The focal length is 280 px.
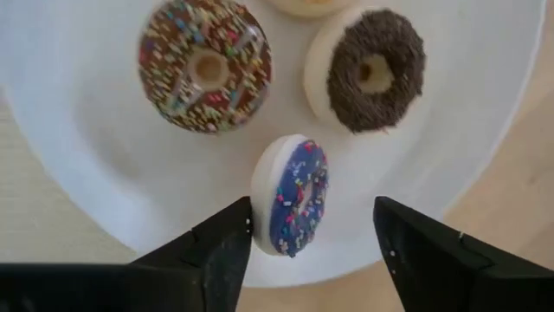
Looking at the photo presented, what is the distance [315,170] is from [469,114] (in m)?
0.090

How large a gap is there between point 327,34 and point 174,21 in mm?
56

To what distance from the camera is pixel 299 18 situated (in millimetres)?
109

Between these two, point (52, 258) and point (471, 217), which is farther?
point (471, 217)

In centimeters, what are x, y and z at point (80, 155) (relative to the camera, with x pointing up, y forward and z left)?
(0.1, 10.0, 7.2)

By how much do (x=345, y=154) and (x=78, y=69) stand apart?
112 mm

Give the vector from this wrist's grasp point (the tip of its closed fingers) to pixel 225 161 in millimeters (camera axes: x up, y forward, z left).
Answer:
(18, 11, 33)

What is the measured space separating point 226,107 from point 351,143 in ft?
0.236

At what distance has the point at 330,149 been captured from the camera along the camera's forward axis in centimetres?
13.3

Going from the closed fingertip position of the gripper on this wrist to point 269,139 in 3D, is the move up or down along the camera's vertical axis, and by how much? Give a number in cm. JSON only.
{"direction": "up", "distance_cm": 2.7}

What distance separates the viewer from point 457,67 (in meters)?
0.131

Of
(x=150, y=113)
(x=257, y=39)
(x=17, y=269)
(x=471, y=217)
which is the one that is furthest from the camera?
(x=471, y=217)

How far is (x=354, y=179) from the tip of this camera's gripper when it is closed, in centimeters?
4.3

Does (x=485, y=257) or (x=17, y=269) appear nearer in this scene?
(x=17, y=269)

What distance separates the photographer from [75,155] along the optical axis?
0.326 ft

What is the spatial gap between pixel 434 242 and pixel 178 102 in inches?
3.11

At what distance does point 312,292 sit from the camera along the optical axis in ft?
0.556

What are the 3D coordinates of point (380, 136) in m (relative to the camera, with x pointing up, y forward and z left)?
(0.011, 0.137, -0.049)

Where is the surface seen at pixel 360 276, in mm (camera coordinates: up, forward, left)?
(-75, 176, -51)

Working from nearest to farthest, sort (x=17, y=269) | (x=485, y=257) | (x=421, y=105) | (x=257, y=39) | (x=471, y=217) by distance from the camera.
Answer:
(x=17, y=269) < (x=485, y=257) < (x=257, y=39) < (x=421, y=105) < (x=471, y=217)

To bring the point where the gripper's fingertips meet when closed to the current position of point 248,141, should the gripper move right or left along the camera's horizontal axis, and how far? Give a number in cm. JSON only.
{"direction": "left", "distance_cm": 2.3}

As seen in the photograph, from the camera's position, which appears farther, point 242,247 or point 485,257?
point 242,247

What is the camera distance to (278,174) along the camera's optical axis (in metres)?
0.093

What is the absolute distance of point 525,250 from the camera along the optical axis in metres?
0.216

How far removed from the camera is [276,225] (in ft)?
0.310

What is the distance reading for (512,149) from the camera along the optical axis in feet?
0.567

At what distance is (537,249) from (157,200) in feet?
0.915
